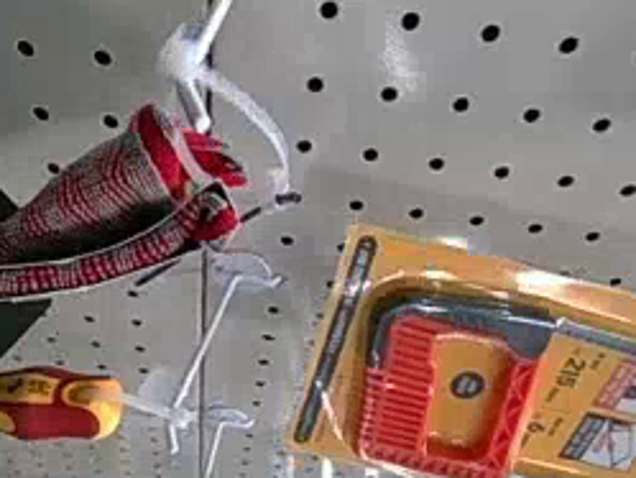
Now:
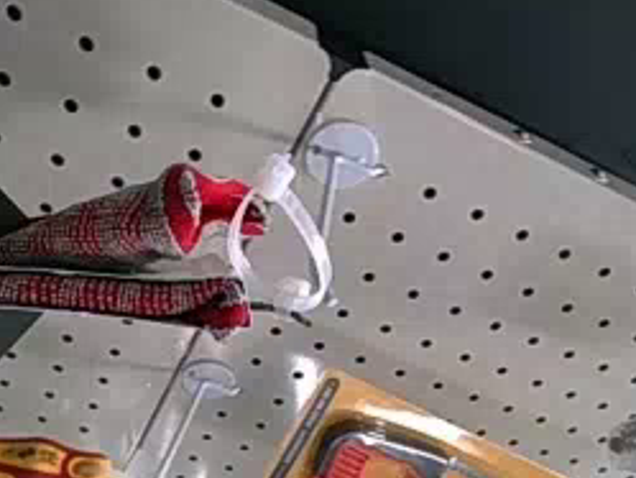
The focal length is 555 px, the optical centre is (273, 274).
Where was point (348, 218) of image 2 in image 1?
[332, 9]
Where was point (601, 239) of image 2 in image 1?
out of view
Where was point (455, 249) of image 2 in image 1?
[509, 14]
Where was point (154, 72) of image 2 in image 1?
out of view
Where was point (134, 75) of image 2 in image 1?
out of view
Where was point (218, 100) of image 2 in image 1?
out of view
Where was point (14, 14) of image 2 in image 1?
out of view
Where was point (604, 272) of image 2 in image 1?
out of view
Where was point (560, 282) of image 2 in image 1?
out of view
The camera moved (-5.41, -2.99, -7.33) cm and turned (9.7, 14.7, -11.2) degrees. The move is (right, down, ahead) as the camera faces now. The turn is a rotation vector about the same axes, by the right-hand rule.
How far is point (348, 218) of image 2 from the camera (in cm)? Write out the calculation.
In image 1: (332, 9)
Lens distortion: small
Without the rotation = (332, 9) rotated by (-9.7, -14.7, 11.2) degrees = (229, 119)
Parallax in x = 229 - 348 = -119 px
Pixels from centre = 229 - 273 = -44 px
Depth = (focal length * move right - pixels from centre * move ahead) / parallax = (555 * (-5.41) - (-44) * (-7.33)) / (-119) = (-3002.55 - 322.52) / (-119) = -3325.07 / (-119) = 27.9 cm
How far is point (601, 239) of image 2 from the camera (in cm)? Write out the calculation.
In image 1: out of view, so can't triangulate
Depth ≈ 28.8 cm
